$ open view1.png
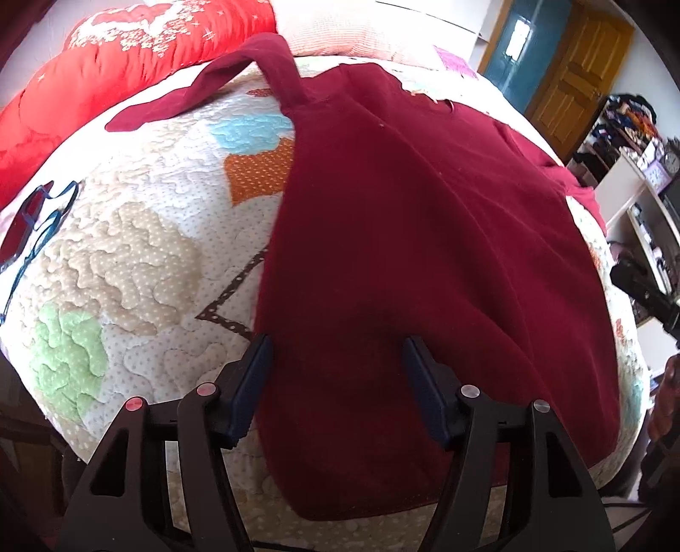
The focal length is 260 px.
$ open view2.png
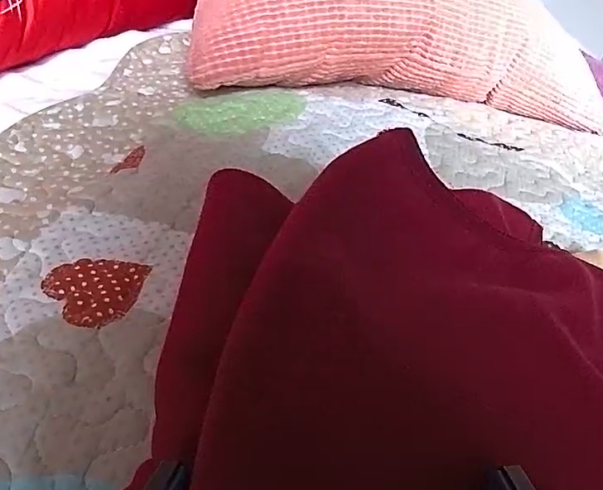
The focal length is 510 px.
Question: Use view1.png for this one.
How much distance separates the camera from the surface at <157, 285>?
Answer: 5 inches

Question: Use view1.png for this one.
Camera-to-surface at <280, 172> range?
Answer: 8 inches

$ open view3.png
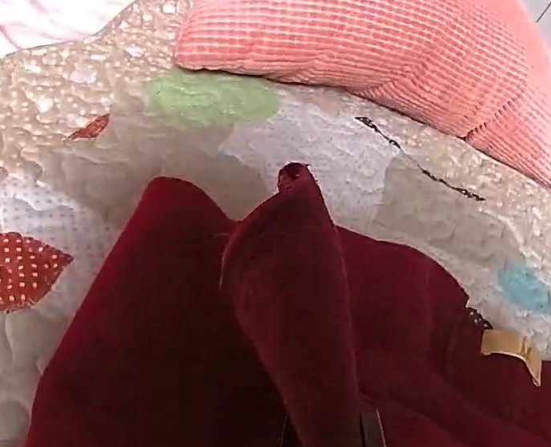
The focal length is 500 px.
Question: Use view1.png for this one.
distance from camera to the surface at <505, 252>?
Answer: 7 inches

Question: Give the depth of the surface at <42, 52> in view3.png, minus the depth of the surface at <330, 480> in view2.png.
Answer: 8 inches

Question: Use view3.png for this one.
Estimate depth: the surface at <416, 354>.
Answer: 8 inches

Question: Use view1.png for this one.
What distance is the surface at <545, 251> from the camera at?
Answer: 7 inches

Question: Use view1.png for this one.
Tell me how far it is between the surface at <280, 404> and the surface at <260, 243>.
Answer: 4 inches

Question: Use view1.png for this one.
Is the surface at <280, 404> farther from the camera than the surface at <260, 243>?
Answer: no

